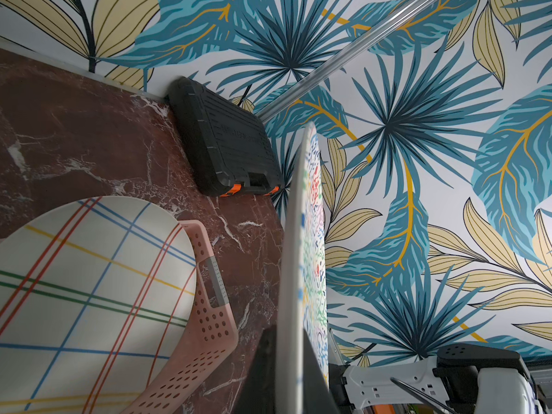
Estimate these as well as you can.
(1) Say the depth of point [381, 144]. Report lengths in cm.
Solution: About 74.0 centimetres.
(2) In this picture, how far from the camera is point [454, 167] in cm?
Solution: About 65.8 centimetres.
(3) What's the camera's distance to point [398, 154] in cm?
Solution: About 72.1 centimetres.
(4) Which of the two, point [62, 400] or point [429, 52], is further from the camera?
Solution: Point [429, 52].
